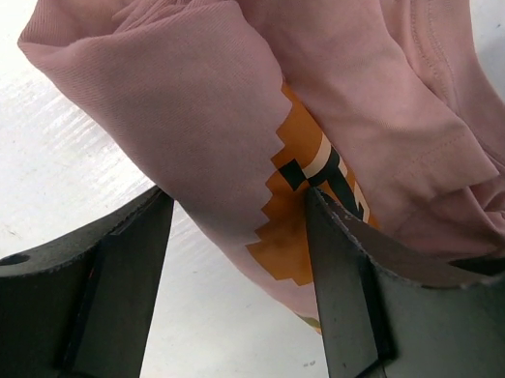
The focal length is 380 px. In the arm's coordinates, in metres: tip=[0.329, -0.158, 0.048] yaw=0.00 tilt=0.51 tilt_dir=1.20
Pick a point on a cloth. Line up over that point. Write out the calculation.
Cloth: pixel (193, 29)
Where the gripper would land: (237, 193)
Gap right in the picture: about -0.014 m
Gap up in the picture: about 0.062 m
Picture right, in the arm's axes = (cos(yaw), sin(yaw)) = (cos(0.00), sin(0.00)) = (1.000, 0.000)
Picture up, in the arm's axes = (-sin(yaw), cos(yaw)) = (0.000, 1.000)
Move = gap right * picture right + gap up * picture up = -0.014 * (1.000, 0.000) + 0.062 * (0.000, 1.000) = (-0.014, 0.062) m
Goal = tip + move = (0.329, -0.158) + (-0.014, 0.062) = (0.315, -0.096) m
Length of the move = sqrt((-0.014)^2 + 0.062^2) = 0.064 m
Already lined up (within 0.02 m)? 0.064 >= 0.02, so no
